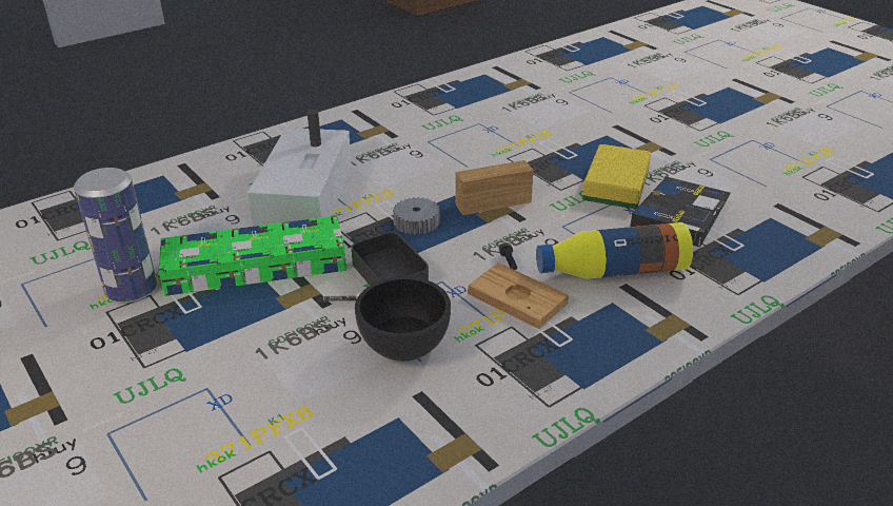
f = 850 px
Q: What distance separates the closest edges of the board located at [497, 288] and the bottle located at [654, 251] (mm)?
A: 10
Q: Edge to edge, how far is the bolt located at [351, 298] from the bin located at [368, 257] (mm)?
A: 17
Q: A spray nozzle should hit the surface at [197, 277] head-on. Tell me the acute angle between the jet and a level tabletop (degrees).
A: 0
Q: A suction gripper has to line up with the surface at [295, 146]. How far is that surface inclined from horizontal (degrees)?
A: 0
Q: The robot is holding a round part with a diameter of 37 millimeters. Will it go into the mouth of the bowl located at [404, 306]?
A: Yes
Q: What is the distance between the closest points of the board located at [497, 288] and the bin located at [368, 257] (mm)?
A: 45
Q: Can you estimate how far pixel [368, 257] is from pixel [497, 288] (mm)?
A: 156
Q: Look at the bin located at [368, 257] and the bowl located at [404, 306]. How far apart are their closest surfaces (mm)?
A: 27
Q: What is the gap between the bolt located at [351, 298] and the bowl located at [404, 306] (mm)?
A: 38
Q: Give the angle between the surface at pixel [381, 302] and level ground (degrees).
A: 75
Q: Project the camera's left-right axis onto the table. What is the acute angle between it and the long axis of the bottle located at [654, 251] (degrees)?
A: 9
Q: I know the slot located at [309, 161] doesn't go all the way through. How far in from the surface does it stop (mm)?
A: 5
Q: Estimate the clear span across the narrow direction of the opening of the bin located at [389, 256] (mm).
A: 54
